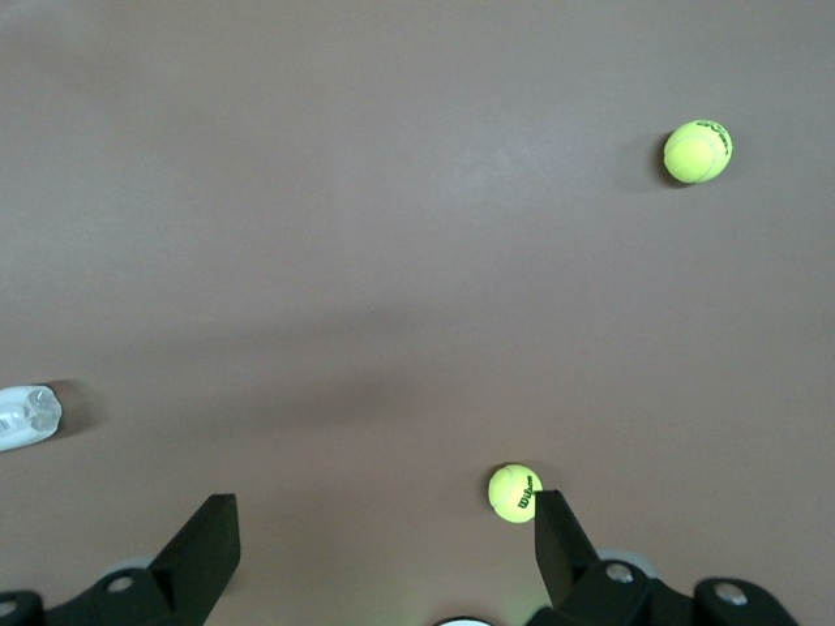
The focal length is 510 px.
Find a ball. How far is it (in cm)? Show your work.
Location: (699, 149)
Endpoints: (698, 120), (698, 181)
Apparent span = 181 - 120 = 61 px
Actual span ≈ 6.4 cm
Distance = focal length × actual span / apparent span = 510 × 6.4 / 61 = 53.5 cm
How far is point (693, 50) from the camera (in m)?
0.564
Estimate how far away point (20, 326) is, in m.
0.645
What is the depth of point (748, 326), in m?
0.619
